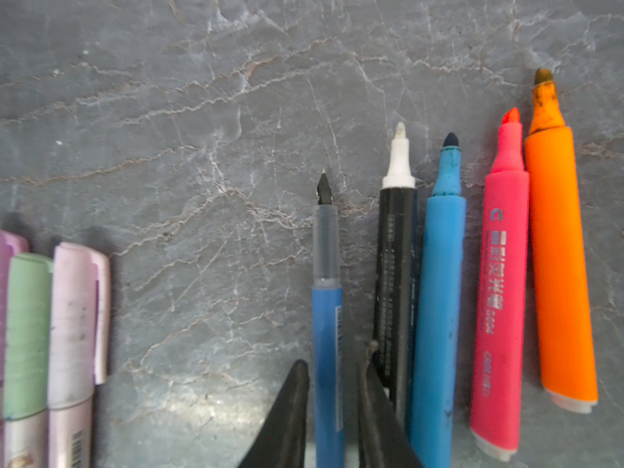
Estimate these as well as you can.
1. Depth comparison between the spot at pixel column 514, row 401 and the spot at pixel column 467, row 39: which is farther? Use a full sentence.
Of the spot at pixel column 514, row 401 and the spot at pixel column 467, row 39, the camera is farther from the spot at pixel column 467, row 39.
2. Which has more distance from the camera: the spot at pixel column 165, row 363 or the spot at pixel column 433, row 344? Use a full sentence.
When the spot at pixel column 433, row 344 and the spot at pixel column 165, row 363 are compared by camera distance, the farther is the spot at pixel column 165, row 363.
3. Please report the distance between the lens and the spot at pixel column 176, row 90. A rough figure will do. Use a full sentence.
The distance from the camera to the spot at pixel column 176, row 90 is 12 cm.
